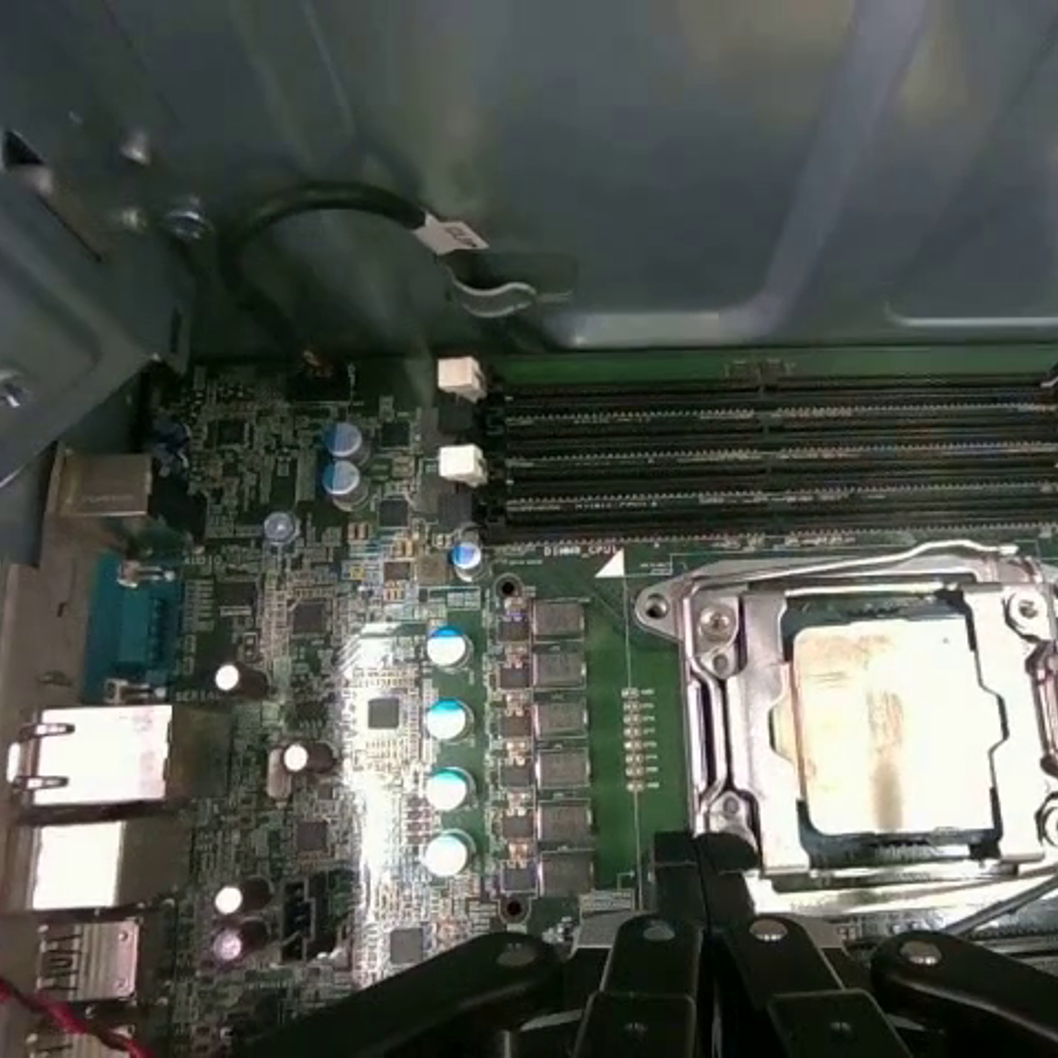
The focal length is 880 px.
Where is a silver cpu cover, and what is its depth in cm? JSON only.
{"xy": [880, 728], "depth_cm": 18.2}
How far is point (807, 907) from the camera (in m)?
0.178
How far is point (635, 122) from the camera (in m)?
0.144
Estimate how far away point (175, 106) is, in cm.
13.1
